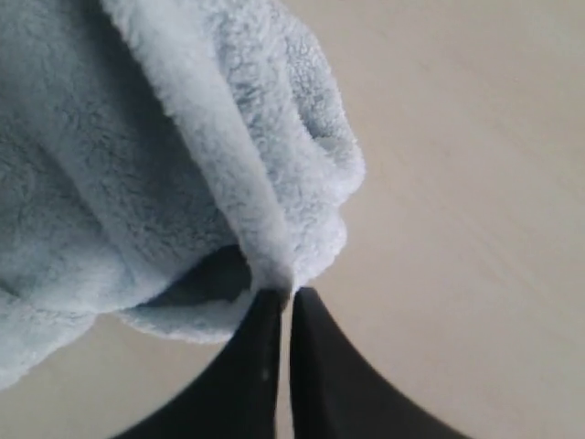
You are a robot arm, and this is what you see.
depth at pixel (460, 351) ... 170 millimetres
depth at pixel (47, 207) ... 129 millimetres
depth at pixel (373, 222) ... 184 millimetres
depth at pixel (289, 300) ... 112 millimetres
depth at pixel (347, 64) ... 207 millimetres
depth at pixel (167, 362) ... 160 millimetres
